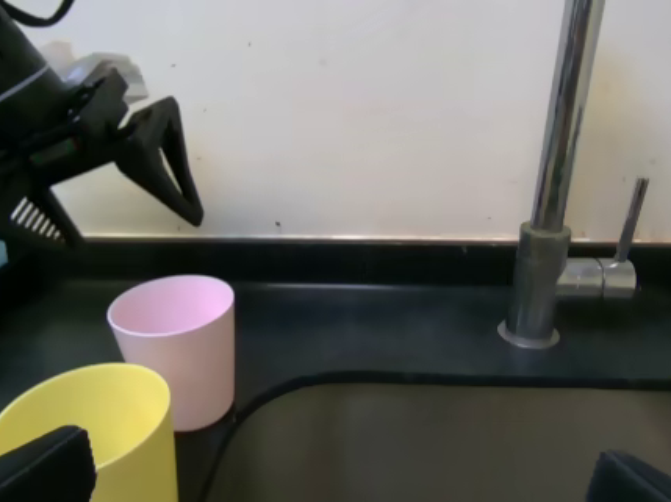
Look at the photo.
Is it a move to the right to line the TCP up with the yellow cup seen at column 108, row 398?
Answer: no
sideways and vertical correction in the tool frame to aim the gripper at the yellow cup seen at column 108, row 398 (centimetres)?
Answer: 12.6 cm to the left; 10.4 cm down
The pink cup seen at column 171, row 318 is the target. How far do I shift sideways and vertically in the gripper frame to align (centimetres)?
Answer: 12.1 cm to the left; 11.0 cm down
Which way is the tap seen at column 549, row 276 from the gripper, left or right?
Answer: right
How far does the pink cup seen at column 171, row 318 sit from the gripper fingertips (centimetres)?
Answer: 28.0 cm
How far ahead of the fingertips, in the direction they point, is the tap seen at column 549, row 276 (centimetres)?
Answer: 27.4 cm
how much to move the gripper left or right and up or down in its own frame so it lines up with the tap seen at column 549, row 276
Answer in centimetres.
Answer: 15.1 cm to the right; 9.8 cm down
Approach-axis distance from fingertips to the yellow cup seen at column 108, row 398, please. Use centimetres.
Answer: 13.9 cm
